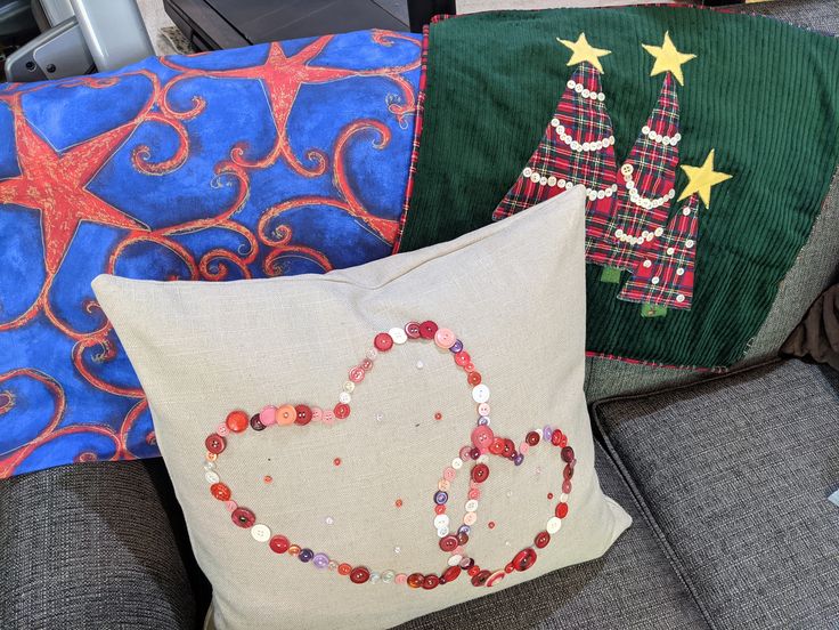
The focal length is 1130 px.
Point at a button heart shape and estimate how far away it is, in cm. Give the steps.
Location: (440, 499)
Edge pixels: (208, 451), (570, 489)
Apparent size = √((570 - 208)² + (489 - 451)²) = 364 px
Actual size ≈ 32.2 cm
Distance from the camera = focal length · actual size / apparent size = 1130 · 32.2 / 364 = 100.0 cm
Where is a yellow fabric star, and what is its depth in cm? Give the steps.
Location: (702, 179)
Edge pixels: (681, 200), (713, 150)
Apparent size = √((713 - 681)² + (200 - 150)²) = 59 px
Actual size ≈ 6.1 cm
Distance from the camera = focal length · actual size / apparent size = 1130 · 6.1 / 59 = 116.8 cm
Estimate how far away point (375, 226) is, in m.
1.117
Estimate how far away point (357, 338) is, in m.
0.981
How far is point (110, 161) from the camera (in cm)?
104.3
